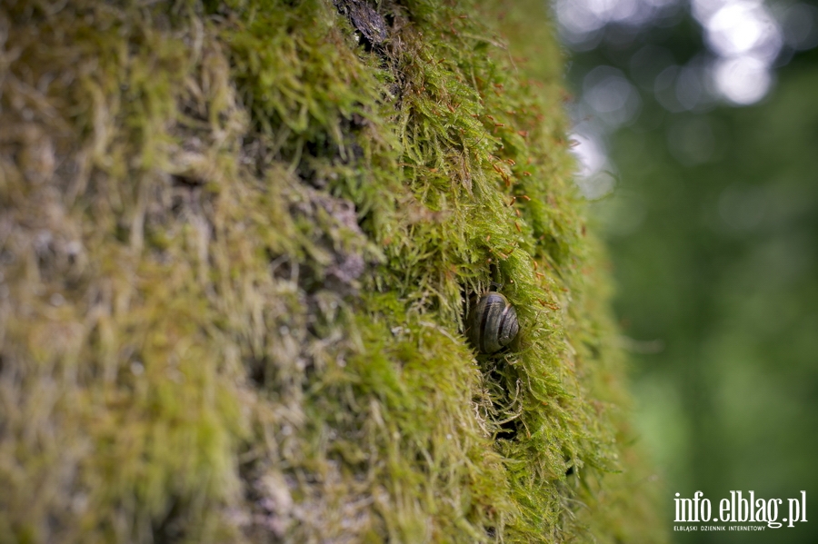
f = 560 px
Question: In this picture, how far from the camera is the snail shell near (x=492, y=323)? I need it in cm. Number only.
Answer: 17.1

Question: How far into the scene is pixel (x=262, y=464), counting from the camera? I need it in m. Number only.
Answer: 0.127

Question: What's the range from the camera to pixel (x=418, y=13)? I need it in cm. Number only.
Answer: 19.3

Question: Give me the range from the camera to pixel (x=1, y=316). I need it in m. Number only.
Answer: 0.110

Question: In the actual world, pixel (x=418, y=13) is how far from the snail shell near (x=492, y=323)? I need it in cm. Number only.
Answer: 11.1

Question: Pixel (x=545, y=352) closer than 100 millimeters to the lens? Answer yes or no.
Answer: no

